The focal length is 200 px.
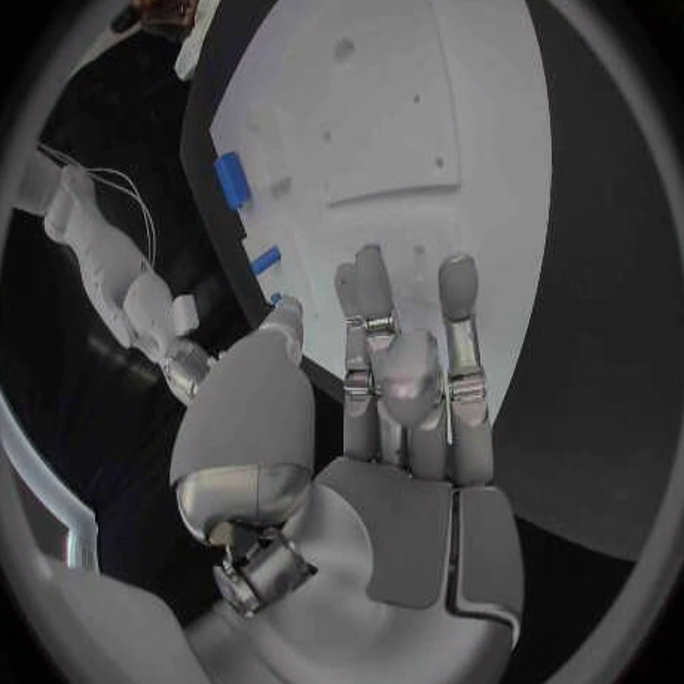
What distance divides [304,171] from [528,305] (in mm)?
189

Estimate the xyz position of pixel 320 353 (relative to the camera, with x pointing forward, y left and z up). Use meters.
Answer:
(0.333, 0.035, -0.015)

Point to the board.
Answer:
(431, 76)

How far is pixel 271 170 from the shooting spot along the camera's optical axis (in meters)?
0.157

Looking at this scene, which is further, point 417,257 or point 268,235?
point 268,235

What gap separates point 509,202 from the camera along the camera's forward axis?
77 mm

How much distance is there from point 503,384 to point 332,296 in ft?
0.601

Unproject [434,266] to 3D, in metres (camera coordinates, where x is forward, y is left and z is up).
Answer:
(0.126, -0.063, 0.041)

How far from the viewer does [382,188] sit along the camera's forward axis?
0.385 feet

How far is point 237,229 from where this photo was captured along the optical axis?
1.037 ft

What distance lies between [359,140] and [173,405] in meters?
1.379

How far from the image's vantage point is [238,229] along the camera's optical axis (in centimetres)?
31.1

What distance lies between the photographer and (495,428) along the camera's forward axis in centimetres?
16.5

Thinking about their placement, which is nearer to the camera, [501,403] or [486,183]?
[486,183]

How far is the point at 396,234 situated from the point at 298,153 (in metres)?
0.103

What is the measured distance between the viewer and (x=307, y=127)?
12.4cm

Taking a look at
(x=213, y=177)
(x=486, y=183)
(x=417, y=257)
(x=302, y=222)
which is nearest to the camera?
(x=486, y=183)

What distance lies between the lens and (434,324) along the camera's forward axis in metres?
0.156
